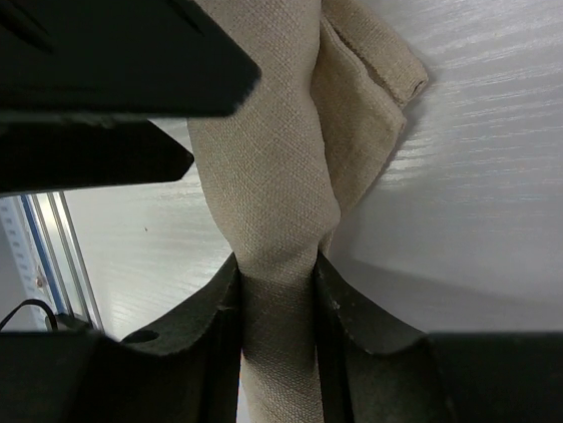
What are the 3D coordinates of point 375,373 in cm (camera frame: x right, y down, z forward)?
(1.5, 2.7, 6.4)

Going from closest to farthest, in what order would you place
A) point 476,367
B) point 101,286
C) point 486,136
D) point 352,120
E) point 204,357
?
point 476,367, point 204,357, point 486,136, point 352,120, point 101,286

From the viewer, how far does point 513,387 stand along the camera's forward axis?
0.032 m

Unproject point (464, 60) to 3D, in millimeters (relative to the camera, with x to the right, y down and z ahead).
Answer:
(49, -40, 103)

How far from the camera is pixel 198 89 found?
70 mm

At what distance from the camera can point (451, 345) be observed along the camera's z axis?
1.51 inches

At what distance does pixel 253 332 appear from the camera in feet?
0.416

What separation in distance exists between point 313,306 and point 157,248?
121 mm

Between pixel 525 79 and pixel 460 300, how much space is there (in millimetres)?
67

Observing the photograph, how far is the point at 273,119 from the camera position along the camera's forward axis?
0.354ft

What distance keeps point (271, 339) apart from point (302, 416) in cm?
3.2

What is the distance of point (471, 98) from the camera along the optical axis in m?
0.105

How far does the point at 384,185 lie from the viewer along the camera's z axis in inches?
5.00

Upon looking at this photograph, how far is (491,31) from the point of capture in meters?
0.098

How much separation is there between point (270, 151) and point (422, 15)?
0.056 m

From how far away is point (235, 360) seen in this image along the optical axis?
130 mm

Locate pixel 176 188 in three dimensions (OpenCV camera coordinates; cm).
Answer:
(-5.2, -1.1, 19.4)

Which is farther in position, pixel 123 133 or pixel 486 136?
pixel 123 133

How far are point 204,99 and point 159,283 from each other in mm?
179

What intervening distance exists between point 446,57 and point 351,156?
0.040 metres

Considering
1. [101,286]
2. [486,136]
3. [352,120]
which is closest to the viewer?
[486,136]

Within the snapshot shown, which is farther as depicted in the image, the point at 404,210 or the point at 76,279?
the point at 76,279

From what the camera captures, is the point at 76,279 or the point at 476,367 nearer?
the point at 476,367
